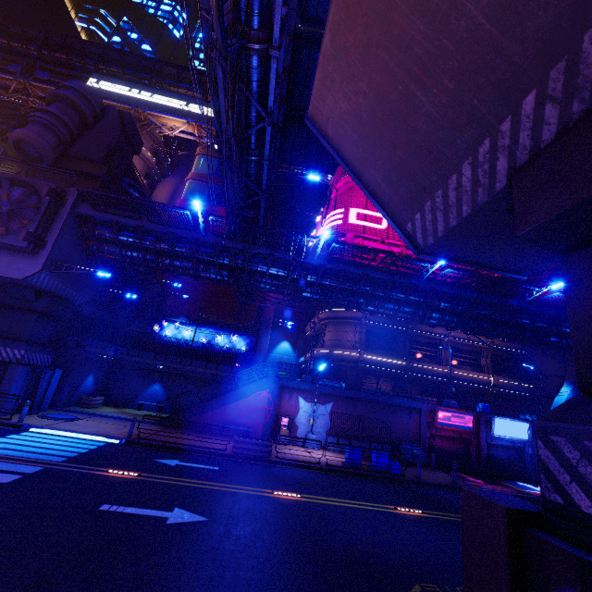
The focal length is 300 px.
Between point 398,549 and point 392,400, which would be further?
point 392,400

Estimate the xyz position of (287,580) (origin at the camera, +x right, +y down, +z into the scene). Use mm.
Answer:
(-186, 6032, 6277)

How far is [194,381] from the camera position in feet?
93.9

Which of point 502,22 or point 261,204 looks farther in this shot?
point 261,204

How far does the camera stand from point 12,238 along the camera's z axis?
15836 millimetres

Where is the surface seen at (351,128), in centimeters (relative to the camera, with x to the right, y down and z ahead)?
(133, -407, 717)

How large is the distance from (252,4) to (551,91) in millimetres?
8949

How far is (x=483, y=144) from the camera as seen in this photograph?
16.3ft

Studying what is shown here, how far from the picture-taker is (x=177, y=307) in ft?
123

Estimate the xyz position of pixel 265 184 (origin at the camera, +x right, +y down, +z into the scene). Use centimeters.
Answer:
(-168, -606, 1609)

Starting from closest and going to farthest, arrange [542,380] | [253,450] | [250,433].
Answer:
[253,450] → [250,433] → [542,380]

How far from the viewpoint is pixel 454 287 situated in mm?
20812

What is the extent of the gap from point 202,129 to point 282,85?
3528 cm

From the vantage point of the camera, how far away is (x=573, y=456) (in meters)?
3.17

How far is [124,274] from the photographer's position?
28.1 meters

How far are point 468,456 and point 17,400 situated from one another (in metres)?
32.6

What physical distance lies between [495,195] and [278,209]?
22.0m

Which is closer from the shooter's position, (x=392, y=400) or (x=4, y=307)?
(x=4, y=307)

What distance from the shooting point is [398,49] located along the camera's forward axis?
527cm

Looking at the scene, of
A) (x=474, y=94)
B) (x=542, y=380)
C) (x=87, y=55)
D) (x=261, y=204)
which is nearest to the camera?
(x=474, y=94)

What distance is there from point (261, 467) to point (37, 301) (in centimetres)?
1702

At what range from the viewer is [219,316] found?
37.9 meters

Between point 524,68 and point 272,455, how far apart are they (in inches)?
745
